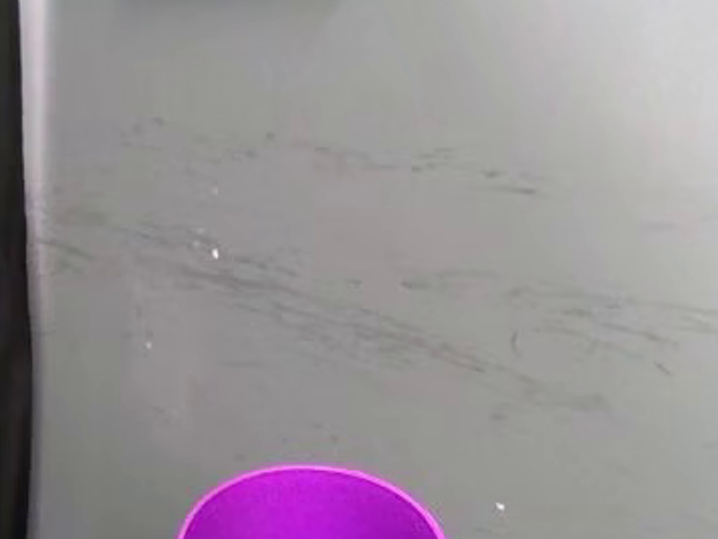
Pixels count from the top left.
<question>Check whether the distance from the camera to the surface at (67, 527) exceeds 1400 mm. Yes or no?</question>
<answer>No</answer>
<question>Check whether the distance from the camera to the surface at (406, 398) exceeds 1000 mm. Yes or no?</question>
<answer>No</answer>
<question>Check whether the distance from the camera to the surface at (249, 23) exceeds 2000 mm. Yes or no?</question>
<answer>No</answer>
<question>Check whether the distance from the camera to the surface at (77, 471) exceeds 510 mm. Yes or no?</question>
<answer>Yes</answer>
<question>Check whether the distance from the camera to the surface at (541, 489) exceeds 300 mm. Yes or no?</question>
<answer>Yes</answer>
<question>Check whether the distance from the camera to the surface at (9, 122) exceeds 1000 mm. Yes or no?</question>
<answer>No</answer>
